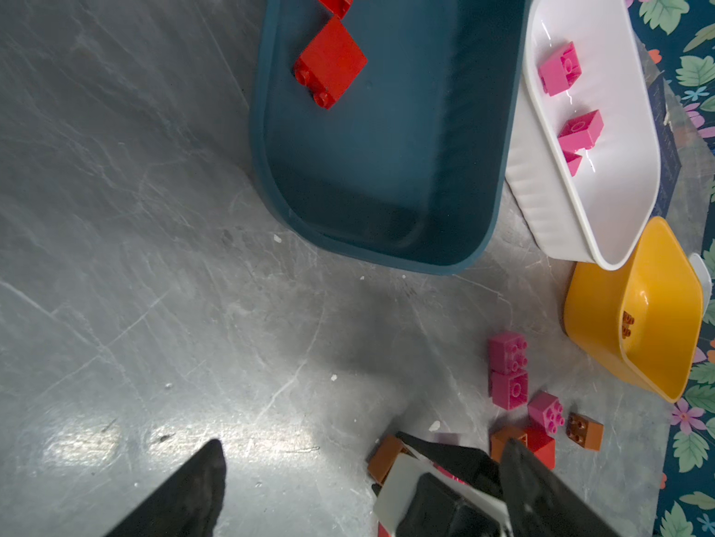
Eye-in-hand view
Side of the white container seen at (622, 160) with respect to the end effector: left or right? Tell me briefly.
Should be right.
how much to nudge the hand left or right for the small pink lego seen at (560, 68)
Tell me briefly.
Roughly 7.5 in to the right.
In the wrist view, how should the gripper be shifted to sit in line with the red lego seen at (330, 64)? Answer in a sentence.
Adjust 1.0 in to the left and 4.5 in up.
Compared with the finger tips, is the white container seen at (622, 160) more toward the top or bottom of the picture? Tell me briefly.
The white container seen at (622, 160) is nearer the top of the picture than the finger tips.
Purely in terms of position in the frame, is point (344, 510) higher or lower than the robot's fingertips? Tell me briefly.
Point (344, 510) is lower in the frame.
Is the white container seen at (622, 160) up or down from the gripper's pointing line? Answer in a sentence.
In the gripper's own frame, the vertical direction toward the white container seen at (622, 160) is up.
